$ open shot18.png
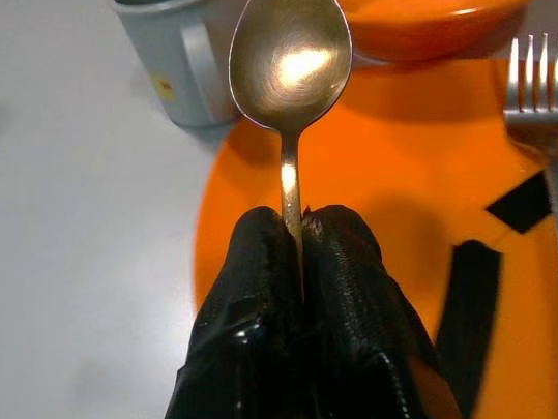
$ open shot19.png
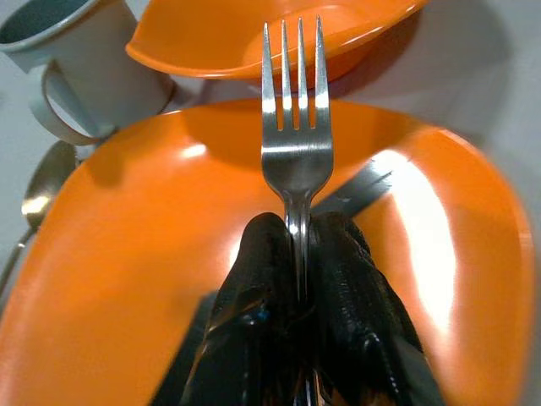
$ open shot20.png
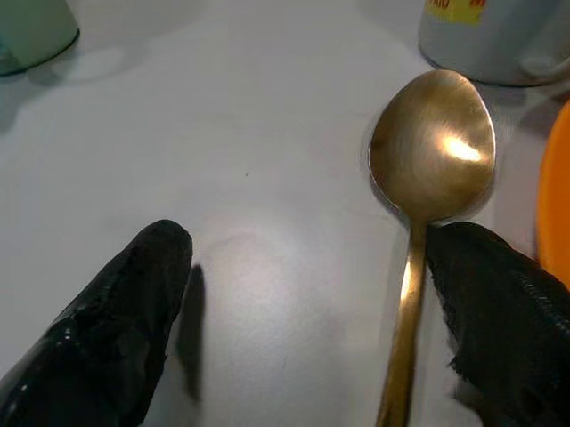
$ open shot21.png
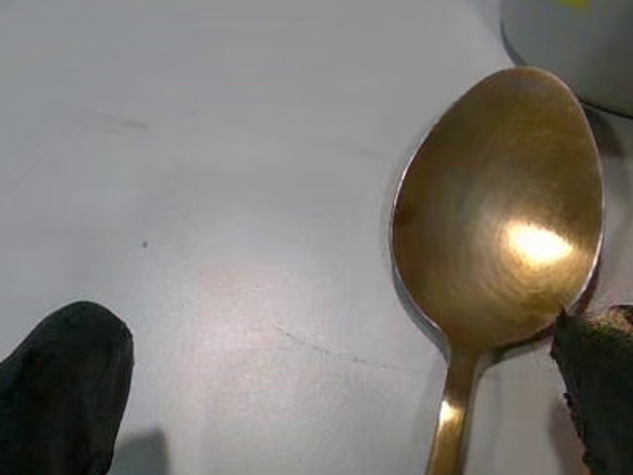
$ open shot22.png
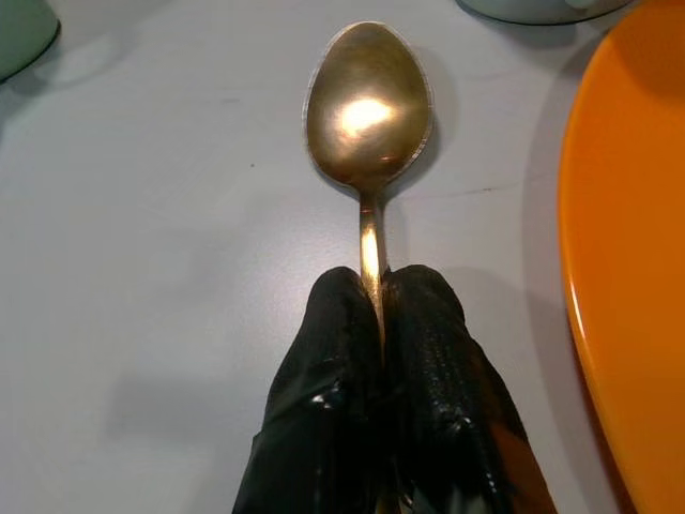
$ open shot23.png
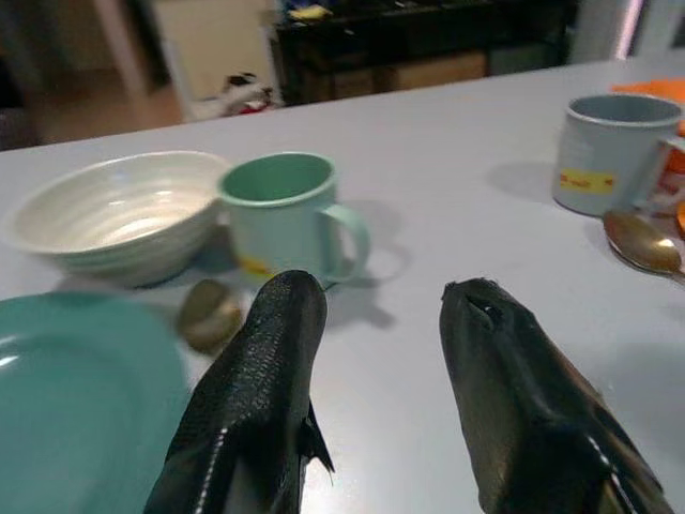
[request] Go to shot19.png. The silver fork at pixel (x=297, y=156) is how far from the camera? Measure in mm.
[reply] I'd say 113 millimetres.
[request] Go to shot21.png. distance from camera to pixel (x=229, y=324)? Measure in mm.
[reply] About 128 millimetres from the camera.
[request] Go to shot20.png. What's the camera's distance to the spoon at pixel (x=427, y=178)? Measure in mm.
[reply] That's 118 millimetres.
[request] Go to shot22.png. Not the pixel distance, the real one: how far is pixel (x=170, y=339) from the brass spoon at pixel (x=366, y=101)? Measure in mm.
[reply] It's about 88 millimetres.
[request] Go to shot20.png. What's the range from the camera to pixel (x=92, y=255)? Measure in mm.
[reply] 112 millimetres, roughly.
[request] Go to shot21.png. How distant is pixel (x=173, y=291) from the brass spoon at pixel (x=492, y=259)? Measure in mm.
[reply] It's about 65 millimetres.
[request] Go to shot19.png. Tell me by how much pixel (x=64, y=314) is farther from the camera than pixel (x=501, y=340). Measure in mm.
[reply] 64 millimetres.
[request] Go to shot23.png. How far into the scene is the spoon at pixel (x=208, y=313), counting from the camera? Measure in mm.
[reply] Around 286 millimetres.
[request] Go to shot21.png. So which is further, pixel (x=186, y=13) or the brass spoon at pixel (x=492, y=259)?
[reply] Pixel (x=186, y=13) is the farther one.
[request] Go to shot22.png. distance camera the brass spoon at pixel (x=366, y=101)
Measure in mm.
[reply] 130 millimetres.
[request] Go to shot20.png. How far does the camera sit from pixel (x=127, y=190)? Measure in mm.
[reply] I'd say 129 millimetres.
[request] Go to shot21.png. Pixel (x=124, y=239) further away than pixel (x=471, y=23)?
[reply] nope
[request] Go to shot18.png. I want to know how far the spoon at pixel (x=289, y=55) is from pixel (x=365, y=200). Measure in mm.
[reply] Just about 89 millimetres.
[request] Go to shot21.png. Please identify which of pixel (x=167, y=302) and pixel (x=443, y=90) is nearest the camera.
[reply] Pretty sure it's pixel (x=167, y=302).
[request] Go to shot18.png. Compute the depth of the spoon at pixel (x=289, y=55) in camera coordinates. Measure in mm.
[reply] The depth is 127 millimetres.
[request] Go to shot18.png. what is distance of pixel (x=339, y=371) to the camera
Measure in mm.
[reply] Pixel (x=339, y=371) sits about 63 millimetres away.
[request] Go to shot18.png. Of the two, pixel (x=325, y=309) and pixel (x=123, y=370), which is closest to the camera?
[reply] The nearer one is pixel (x=325, y=309).
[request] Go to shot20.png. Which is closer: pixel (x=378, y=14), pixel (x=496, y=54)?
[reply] The closer one is pixel (x=496, y=54).
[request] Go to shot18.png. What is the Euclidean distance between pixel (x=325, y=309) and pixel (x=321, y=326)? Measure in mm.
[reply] The distance is about 3 millimetres.
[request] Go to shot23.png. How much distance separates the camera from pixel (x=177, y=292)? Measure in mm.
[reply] Approximately 315 millimetres.
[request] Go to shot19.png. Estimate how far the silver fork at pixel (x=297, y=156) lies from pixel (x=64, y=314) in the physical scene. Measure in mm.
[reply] That's roughly 139 millimetres.
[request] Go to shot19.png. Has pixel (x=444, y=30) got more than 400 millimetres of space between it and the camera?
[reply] nope
